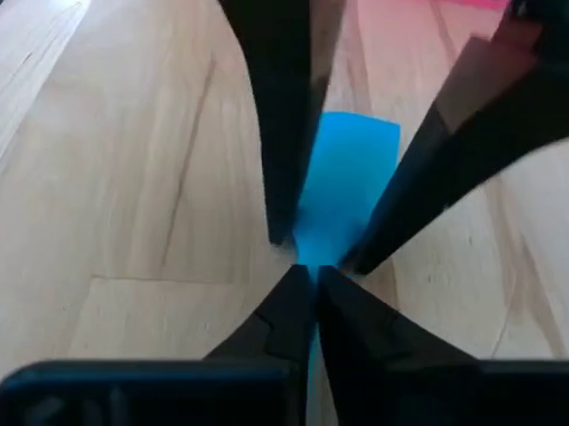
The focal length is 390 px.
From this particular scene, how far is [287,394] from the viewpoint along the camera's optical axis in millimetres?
35

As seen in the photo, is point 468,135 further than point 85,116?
No

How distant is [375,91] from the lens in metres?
0.153

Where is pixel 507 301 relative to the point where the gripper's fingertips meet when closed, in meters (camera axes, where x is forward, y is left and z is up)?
(0.000, -0.056, -0.006)

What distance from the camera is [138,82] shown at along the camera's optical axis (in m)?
0.134

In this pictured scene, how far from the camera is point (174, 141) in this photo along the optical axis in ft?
0.402

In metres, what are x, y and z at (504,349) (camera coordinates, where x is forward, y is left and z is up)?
(0.102, -0.058, -0.036)

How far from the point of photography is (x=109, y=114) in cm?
12.4

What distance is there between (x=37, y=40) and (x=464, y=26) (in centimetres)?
19.0

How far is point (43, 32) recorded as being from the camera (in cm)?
13.9

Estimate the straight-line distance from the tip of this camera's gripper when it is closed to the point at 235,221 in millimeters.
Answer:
27

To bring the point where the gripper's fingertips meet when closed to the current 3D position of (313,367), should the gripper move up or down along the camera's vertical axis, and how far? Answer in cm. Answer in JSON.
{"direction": "down", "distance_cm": 1.9}

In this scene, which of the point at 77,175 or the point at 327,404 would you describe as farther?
the point at 77,175

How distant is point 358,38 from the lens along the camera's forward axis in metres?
0.170

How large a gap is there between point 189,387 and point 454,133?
69 mm

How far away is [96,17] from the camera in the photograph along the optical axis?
0.150 m

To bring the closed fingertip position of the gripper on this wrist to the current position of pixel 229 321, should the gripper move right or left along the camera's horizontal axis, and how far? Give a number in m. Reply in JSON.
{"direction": "left", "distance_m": 0.021}

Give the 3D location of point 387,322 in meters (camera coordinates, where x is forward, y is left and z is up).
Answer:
(0.070, -0.019, -0.020)

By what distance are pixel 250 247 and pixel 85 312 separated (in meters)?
0.044

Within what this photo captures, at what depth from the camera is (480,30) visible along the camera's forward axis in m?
0.193

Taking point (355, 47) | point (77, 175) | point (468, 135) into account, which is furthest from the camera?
point (355, 47)

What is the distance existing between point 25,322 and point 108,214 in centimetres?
3.3

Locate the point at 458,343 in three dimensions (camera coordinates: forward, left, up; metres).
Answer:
(0.101, -0.045, -0.034)

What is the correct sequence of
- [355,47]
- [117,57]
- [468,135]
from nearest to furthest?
[468,135] → [117,57] → [355,47]

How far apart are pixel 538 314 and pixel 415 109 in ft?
0.273

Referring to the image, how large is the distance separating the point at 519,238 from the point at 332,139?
2.68 inches

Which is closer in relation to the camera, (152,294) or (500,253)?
(152,294)
